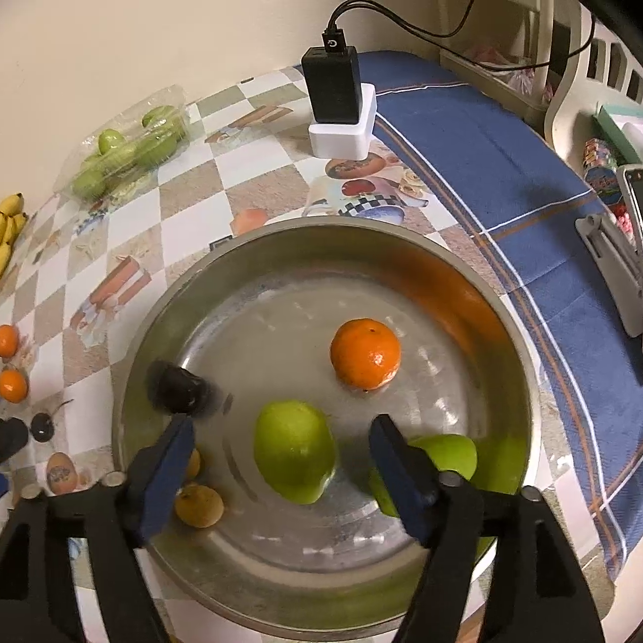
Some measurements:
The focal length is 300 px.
If the orange near (x=364, y=349) and the white block near (x=331, y=141) were towed in a line straight toward the camera, would the white block near (x=331, y=141) be in front?

no

Judging sizes from this photo as if everything were the same distance away, would you overestimate or underestimate the size of the orange near (x=364, y=349) relative to the white block near (x=331, y=141)?

overestimate

Sweeping upward from the bottom border of the picture, would the orange near (x=364, y=349) be reached after the white block near (x=331, y=141)?

no

